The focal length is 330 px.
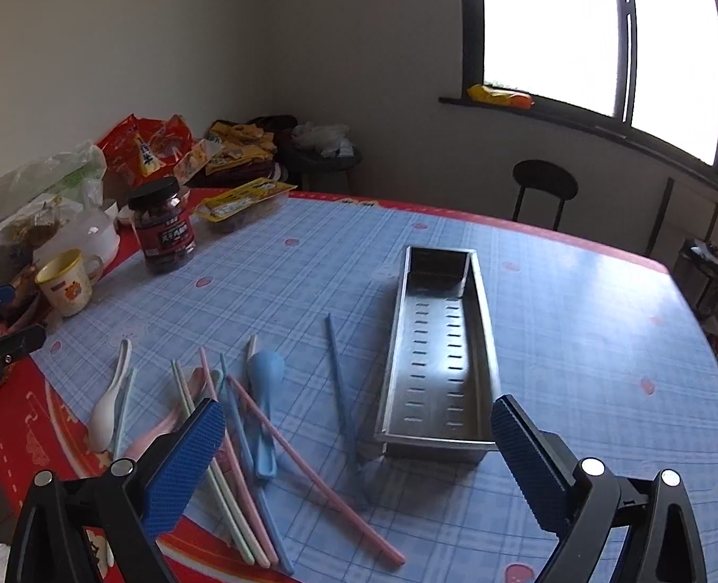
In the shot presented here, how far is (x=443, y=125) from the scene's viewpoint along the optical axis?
1148 millimetres

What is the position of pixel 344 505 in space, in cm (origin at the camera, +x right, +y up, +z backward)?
(-1.0, -15.5, -20.1)

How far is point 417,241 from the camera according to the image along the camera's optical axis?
0.527 metres

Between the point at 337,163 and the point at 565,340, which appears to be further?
the point at 337,163

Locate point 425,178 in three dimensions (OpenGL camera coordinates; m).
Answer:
(0.275, 0.472, -1.289)

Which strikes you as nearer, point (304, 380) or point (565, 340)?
point (304, 380)

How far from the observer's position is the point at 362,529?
18.8 cm

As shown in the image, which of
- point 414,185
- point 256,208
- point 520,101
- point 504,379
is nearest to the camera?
point 504,379

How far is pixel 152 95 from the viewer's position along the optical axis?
740mm

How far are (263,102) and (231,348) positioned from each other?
131.3cm

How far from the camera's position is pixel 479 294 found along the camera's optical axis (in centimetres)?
34.3

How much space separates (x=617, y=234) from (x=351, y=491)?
1477 mm

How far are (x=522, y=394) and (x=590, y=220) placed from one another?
1.228 metres

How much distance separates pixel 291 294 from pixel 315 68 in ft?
4.034

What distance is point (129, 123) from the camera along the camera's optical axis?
671 millimetres

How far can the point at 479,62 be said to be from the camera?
102.0 centimetres

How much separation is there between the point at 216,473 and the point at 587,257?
2.094ft

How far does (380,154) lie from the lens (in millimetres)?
1297

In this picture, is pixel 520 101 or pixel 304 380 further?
pixel 520 101

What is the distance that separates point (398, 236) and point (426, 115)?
88.1 cm

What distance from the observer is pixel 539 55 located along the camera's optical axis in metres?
0.926

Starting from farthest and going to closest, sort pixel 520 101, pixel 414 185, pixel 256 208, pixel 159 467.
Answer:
pixel 414 185, pixel 520 101, pixel 256 208, pixel 159 467

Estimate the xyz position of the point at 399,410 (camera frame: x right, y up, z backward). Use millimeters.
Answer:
(36, -106, -277)
